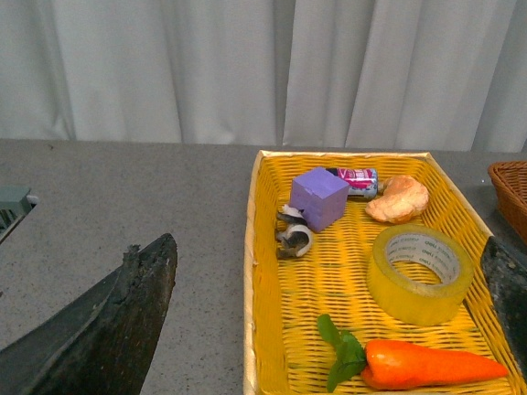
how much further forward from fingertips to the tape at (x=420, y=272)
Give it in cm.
25.7 cm
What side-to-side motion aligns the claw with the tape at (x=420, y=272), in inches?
right 5.9 in
